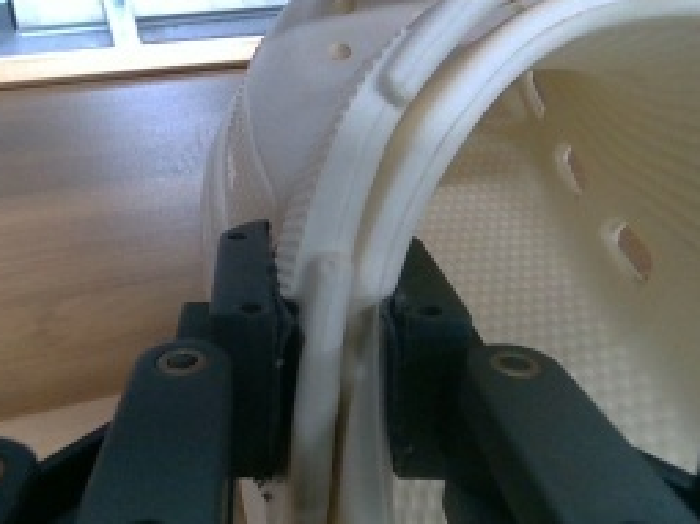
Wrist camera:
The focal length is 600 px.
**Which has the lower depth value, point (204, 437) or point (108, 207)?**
point (204, 437)

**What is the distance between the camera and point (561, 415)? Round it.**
6 cm

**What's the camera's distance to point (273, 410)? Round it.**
8 cm

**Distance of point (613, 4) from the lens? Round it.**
9 cm

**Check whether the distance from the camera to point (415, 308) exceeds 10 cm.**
no

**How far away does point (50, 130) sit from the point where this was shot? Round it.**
26 cm

